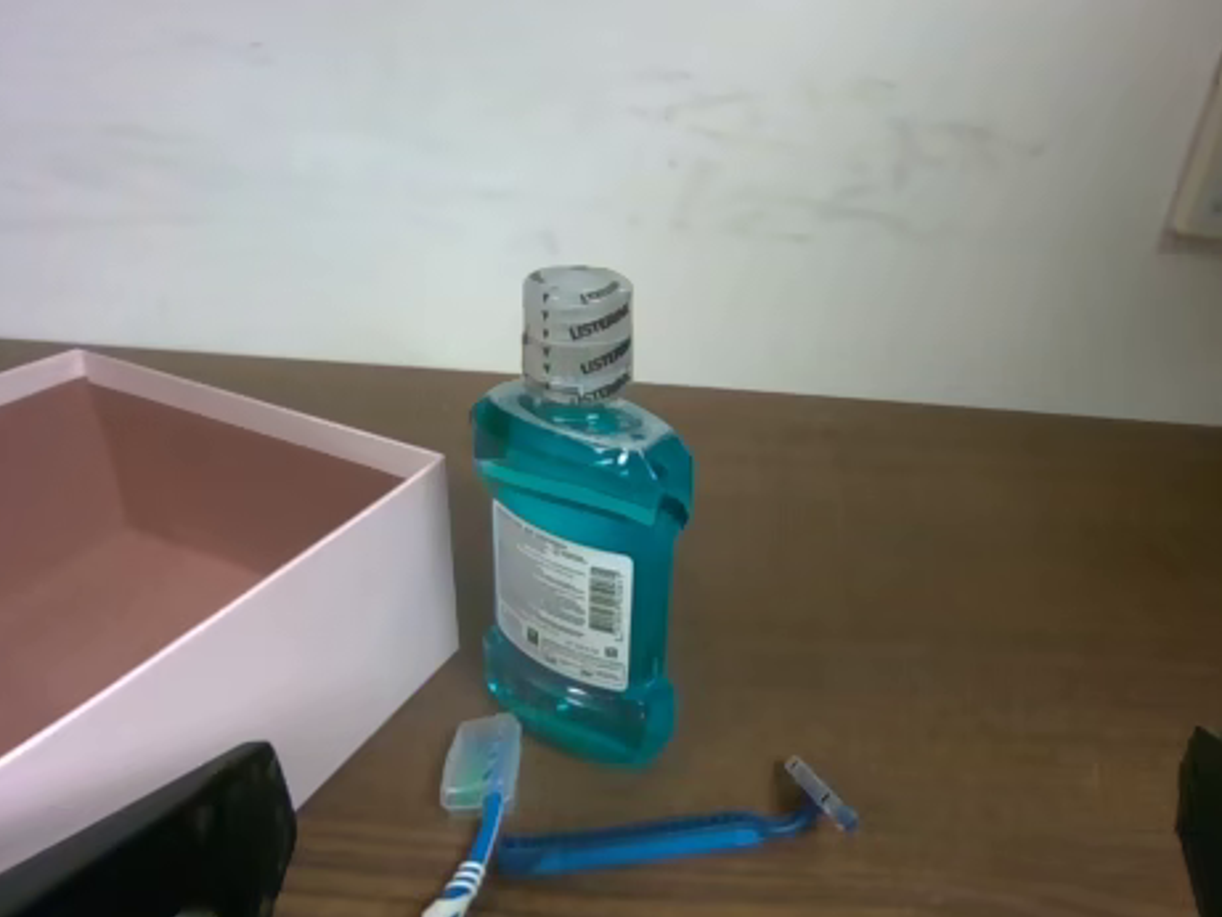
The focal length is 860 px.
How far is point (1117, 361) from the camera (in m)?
0.632
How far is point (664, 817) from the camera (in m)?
0.298
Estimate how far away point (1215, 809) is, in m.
0.086
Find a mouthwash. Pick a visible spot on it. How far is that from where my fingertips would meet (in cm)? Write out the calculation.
Where the fingertips would meet: pixel (700, 789), depth ≈ 9.5 cm
Mouthwash: pixel (571, 531), depth ≈ 26.5 cm
Forward = object depth − fingertip depth = 26.5 − 9.5 = 17.0 cm
Right of the fingertips ≈ -4.0 cm
Down from the fingertips ≈ -1.7 cm
Total distance = √(forward² + right² + down²) = √(17.0² + (-4.0)² + (-1.7)²) = 17.5 cm
